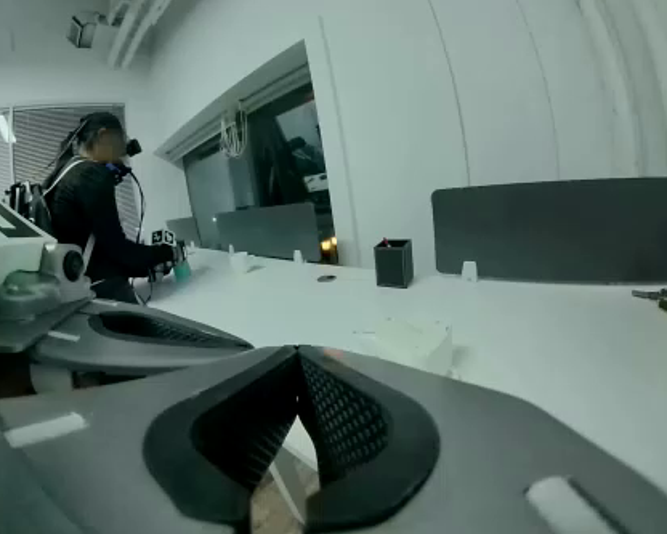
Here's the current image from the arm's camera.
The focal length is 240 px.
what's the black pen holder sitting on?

The white table

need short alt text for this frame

Gripper view of a long white desk

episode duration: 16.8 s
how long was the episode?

16.8 s

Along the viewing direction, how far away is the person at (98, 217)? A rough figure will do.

~524 millimeters

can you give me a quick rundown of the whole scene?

A grey gripper with black textured fingers is in the foreground, over a long white table with dark divider panels along it. Someone in dark clothes and head-mounted gear stands at the left, working with handheld equipment. There's a window in the white wall behind, and it looks dark outside.

